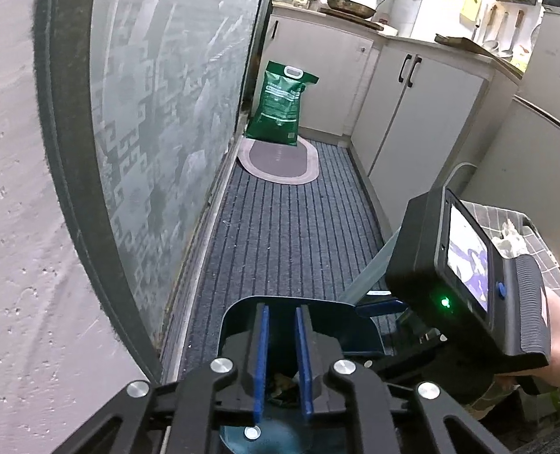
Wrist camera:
Camera-to-surface at 382,65 range?
1. 228.3 centimetres 2. 114.3 centimetres
2. 114.3 centimetres
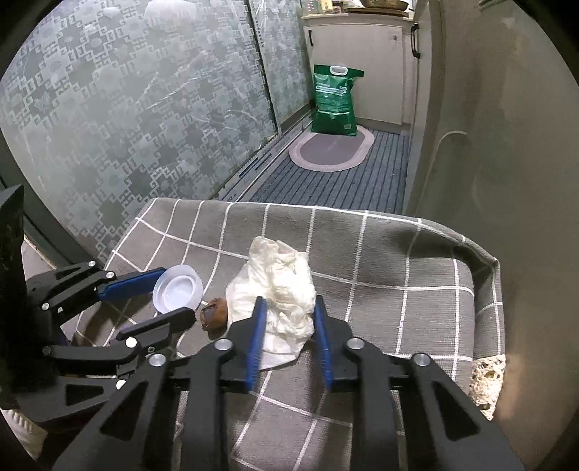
Camera-to-surface at 423,224 range?
1. 10.9 centimetres 2. 7.1 centimetres 3. 4.6 centimetres
1. 10.9 centimetres
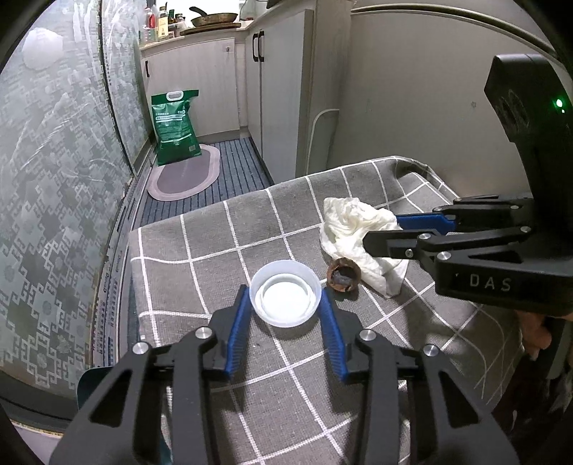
Camera-to-surface at 305,271 range?
1. 12.9 centimetres 2. 26.9 centimetres
1. 12.9 centimetres
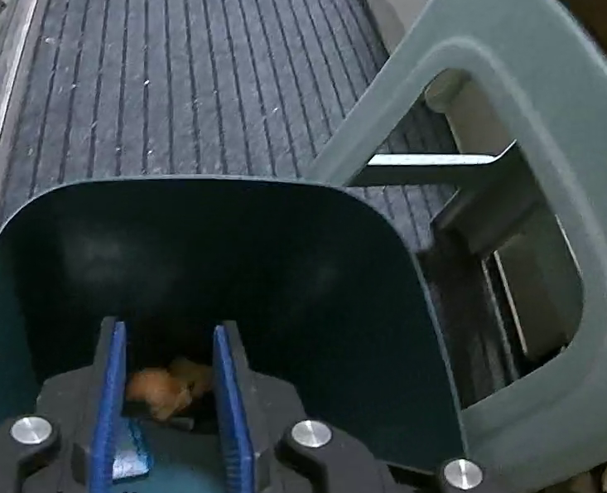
Camera-to-surface at 153,406 range?
1. 69.1 centimetres 2. 43.8 centimetres 3. 27.8 centimetres
2. 43.8 centimetres
